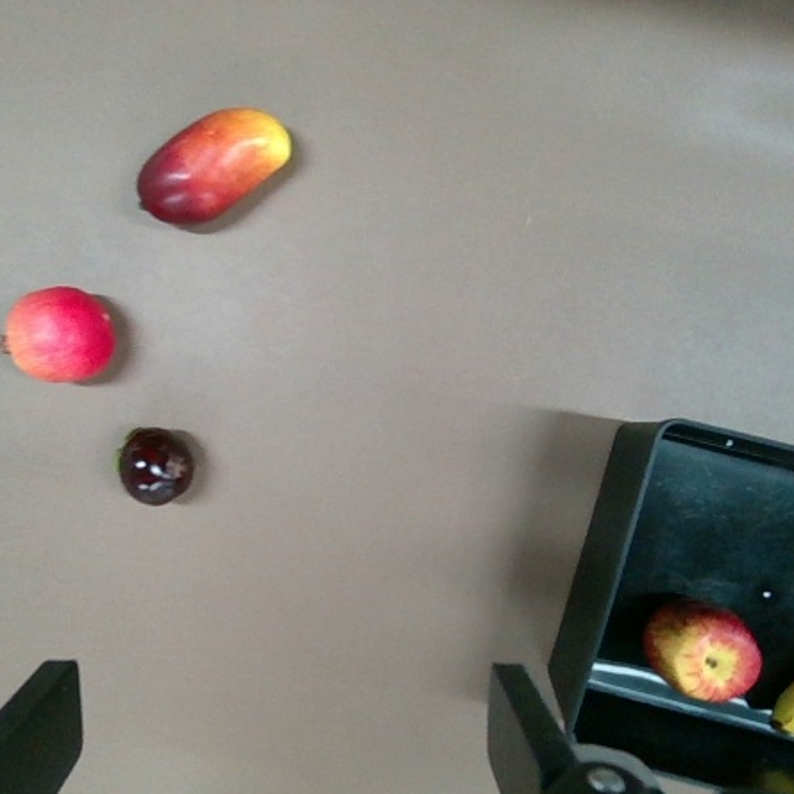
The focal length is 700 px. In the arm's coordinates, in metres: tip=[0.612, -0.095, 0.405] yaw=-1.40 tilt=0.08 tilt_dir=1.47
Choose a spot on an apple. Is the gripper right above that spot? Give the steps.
Apple: pixel (701, 648)
Where the gripper would land: (355, 479)
Error right in the picture ~ 0.251 m
Error up in the picture ~ -0.118 m
Picture right, in the arm's axes = (cos(yaw), sin(yaw)) = (cos(-1.40), sin(-1.40)) = (0.170, -0.985)
Picture up, in the arm's axes = (-sin(yaw), cos(yaw)) = (0.985, 0.170)
Move = error right * picture right + error up * picture up = 0.251 * (0.170, -0.985) + (-0.118) * (0.985, 0.170) = (-0.074, -0.267) m
New position = tip + move = (0.612, -0.095) + (-0.074, -0.267) = (0.538, -0.362) m
Distance to move = sqrt((-0.074)**2 + (-0.267)**2) = 0.277 m
Lined up (within 0.02 m)? 0.277 >= 0.02, so no
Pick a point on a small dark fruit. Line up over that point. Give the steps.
Small dark fruit: pixel (156, 464)
Where the gripper would land: (355, 479)
Error right in the picture ~ -0.151 m
Error up in the picture ~ 0.020 m
Picture right, in the arm's axes = (cos(yaw), sin(yaw)) = (cos(-1.40), sin(-1.40)) = (0.170, -0.985)
Picture up, in the arm's axes = (-sin(yaw), cos(yaw)) = (0.985, 0.170)
Move = error right * picture right + error up * picture up = -0.151 * (0.170, -0.985) + 0.020 * (0.985, 0.170) = (-0.006, 0.152) m
New position = tip + move = (0.612, -0.095) + (-0.006, 0.152) = (0.606, 0.057) m
Distance to move = sqrt((-0.006)**2 + 0.152**2) = 0.152 m
Lined up before moving (within 0.02 m)? 0.152 >= 0.02, so no
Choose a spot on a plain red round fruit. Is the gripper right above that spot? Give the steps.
Plain red round fruit: pixel (58, 338)
Where the gripper would land: (355, 479)
Error right in the picture ~ -0.217 m
Error up in the picture ~ 0.115 m
Picture right, in the arm's axes = (cos(yaw), sin(yaw)) = (cos(-1.40), sin(-1.40)) = (0.170, -0.985)
Picture up, in the arm's axes = (-sin(yaw), cos(yaw)) = (0.985, 0.170)
Move = error right * picture right + error up * picture up = -0.217 * (0.170, -0.985) + 0.115 * (0.985, 0.170) = (0.076, 0.233) m
New position = tip + move = (0.612, -0.095) + (0.076, 0.233) = (0.688, 0.138) m
Distance to move = sqrt(0.076**2 + 0.233**2) = 0.245 m
Lined up (within 0.02 m)? 0.245 >= 0.02, so no
